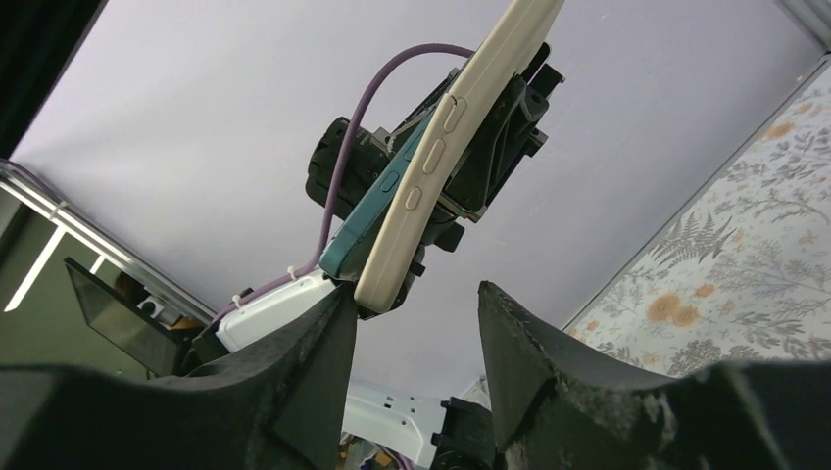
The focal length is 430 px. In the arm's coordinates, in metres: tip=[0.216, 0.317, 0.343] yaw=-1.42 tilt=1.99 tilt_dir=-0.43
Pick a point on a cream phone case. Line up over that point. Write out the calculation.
Cream phone case: pixel (446, 147)
Where the gripper would land: below the image
Gap right in the image ≈ 0.045 m
Gap up in the image ≈ 0.001 m
Image right, in the arm's axes = (cos(yaw), sin(yaw)) = (cos(-1.42), sin(-1.42)) = (0.150, -0.989)
Image up, in the arm's axes = (-sin(yaw), cos(yaw)) = (0.989, 0.150)
Move = gap right * image right + gap up * image up = 0.045 * (0.150, -0.989) + 0.001 * (0.989, 0.150) = (0.008, -0.044) m
Goal = tip + move = (0.216, 0.317) + (0.008, -0.044) = (0.224, 0.273) m
Length of the move = sqrt(0.008^2 + (-0.044)^2) = 0.045 m
Already lined up (within 0.02 m)? 0.045 >= 0.02, so no
